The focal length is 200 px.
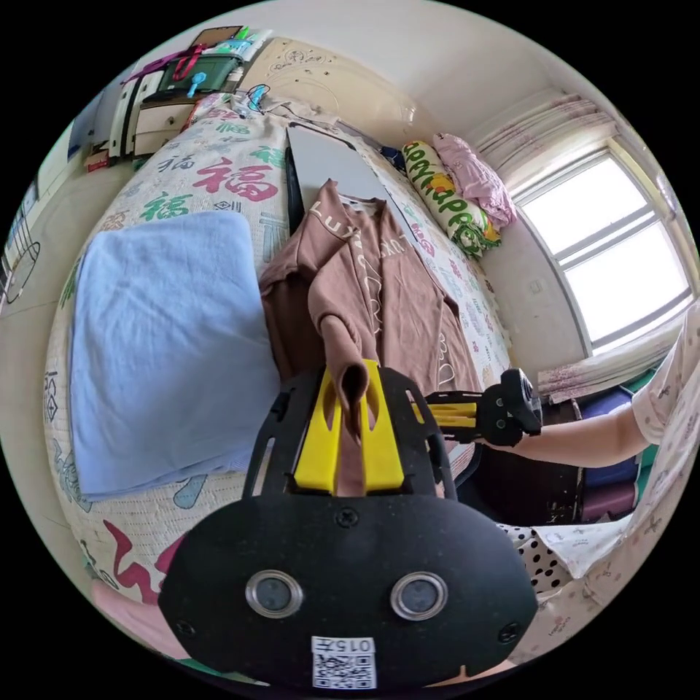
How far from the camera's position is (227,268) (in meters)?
0.22

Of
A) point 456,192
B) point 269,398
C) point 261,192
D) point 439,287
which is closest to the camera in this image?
point 269,398

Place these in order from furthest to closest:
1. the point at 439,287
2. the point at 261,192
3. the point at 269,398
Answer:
the point at 439,287, the point at 261,192, the point at 269,398

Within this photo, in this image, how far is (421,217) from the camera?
3.259 ft

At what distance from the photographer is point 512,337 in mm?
1384

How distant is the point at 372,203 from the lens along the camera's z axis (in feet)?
1.92

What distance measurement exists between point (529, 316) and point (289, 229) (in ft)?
5.97

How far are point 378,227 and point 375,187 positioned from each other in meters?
0.39

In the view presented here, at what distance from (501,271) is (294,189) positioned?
1821 mm

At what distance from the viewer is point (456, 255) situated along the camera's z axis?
3.691 ft

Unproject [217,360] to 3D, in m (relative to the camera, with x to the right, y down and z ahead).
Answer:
(-0.153, 0.004, 0.198)

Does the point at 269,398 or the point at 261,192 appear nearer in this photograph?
the point at 269,398

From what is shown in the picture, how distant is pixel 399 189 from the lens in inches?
39.00

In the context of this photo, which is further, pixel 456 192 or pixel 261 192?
pixel 456 192

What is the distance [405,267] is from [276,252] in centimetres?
38.8

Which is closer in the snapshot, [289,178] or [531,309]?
[289,178]

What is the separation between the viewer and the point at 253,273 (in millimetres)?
245

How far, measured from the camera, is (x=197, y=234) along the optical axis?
0.20 m

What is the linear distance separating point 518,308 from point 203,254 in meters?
1.96

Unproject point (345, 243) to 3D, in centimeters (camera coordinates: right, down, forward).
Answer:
(-2.2, -25.2, 41.6)

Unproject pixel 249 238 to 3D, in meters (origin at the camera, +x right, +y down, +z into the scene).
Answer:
(-0.157, -0.175, 0.250)

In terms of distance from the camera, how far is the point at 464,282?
1002mm

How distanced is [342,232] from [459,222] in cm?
116.5
